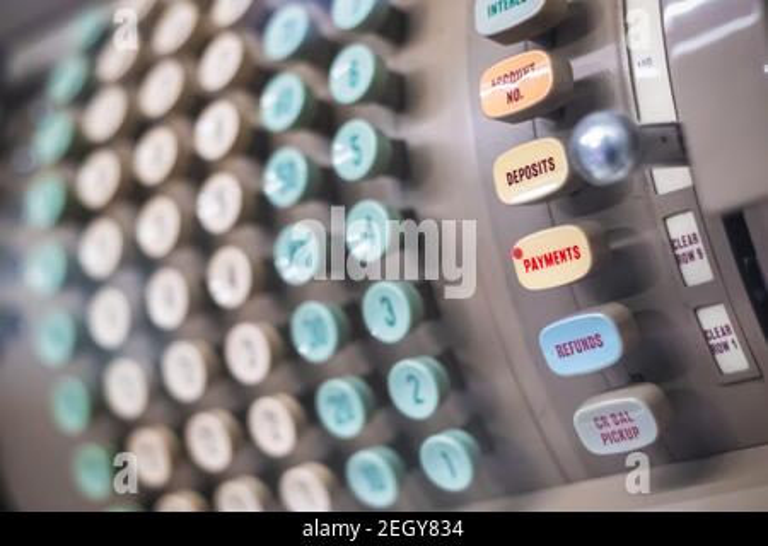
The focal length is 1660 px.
The white button seen at [622, 420] has a depth from the camera of 329mm.
The blue button seen at [587, 340] has a depth from the camera of 328mm.
The orange button seen at [558, 256] has a depth from the camera of 330mm.
Pixel [511, 162] has a depth from the camera of 336mm.
